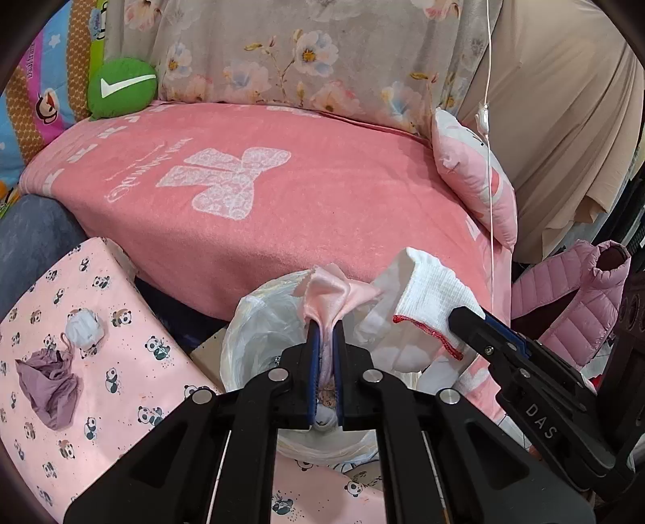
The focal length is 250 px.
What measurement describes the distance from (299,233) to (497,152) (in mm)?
837

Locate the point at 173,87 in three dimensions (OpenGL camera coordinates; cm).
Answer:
(-63.7, 72.6, -67.1)

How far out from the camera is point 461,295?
0.147 meters

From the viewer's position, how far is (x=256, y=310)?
0.297 metres

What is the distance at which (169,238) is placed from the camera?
33.6 cm

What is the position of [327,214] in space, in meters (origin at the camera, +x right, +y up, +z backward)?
(-0.001, 0.083, -0.406)

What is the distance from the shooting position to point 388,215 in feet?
1.449

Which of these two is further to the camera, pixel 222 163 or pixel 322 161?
pixel 322 161

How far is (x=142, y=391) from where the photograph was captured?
0.195 metres

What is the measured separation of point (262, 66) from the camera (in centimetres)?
62.9

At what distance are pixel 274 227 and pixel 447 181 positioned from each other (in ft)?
1.489

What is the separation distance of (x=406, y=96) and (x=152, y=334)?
0.909 m

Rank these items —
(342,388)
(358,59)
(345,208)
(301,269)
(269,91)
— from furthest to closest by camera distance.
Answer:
(269,91) > (358,59) > (345,208) > (301,269) > (342,388)

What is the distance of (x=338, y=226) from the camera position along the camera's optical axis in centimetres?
39.3

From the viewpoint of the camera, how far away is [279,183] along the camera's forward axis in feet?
1.426

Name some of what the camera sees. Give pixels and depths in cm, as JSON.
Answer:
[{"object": "trash bag", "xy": [257, 335], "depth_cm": 32.9}]

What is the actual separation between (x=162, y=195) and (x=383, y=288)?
1.288 ft

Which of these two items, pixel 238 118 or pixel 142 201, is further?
pixel 238 118
